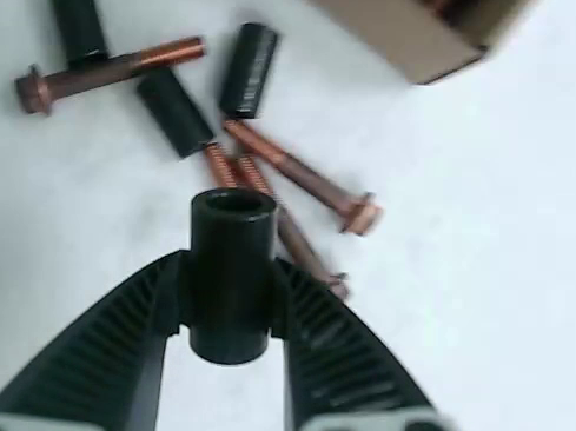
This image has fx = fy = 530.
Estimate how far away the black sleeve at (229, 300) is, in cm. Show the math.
Real span: about 4.5 cm
Endpoints: (229, 187), (229, 364)
Span in pixels = 364 - 187 = 177 px
Depth = focal length * real span / span in pixels = 530 * 4.5 / 177 = 13.5 cm
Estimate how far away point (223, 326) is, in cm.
13.0
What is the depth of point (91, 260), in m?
0.219
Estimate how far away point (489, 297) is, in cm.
23.1
